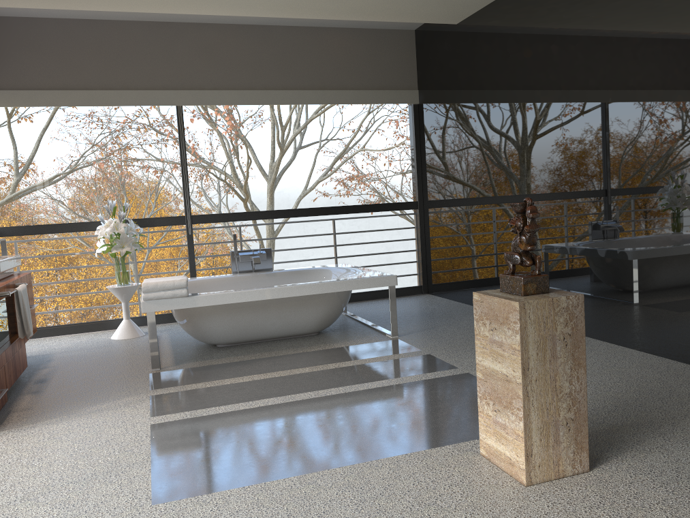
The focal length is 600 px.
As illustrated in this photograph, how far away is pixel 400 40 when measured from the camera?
22.1 ft

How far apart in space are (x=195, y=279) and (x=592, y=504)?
411cm

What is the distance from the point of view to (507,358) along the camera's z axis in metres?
2.30

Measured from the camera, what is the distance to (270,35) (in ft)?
20.6

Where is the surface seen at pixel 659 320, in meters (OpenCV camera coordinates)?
(2.00, 0.39, 3.85)

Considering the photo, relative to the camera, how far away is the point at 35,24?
220 inches

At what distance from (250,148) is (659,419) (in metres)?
17.0

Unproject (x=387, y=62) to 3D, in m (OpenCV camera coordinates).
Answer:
(0.48, -2.19, 6.70)

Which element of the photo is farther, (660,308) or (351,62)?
(351,62)

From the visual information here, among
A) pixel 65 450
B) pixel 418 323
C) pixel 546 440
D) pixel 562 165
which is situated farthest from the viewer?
pixel 418 323

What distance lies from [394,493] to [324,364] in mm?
1936

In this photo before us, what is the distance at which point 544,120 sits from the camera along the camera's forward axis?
15.6 feet

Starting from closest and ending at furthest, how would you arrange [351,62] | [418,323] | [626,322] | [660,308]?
1. [660,308]
2. [626,322]
3. [418,323]
4. [351,62]

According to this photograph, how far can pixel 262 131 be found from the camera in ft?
26.7

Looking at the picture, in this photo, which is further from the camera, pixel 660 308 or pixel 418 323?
pixel 418 323

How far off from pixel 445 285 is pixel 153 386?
3605 millimetres

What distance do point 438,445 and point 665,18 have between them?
9.38 feet

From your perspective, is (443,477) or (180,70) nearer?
(443,477)

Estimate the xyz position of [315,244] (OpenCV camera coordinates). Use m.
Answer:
(-0.40, -0.20, 8.28)

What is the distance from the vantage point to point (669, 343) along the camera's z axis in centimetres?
378

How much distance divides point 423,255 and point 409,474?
4704mm

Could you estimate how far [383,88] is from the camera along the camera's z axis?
670cm

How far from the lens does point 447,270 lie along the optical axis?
21.4 ft
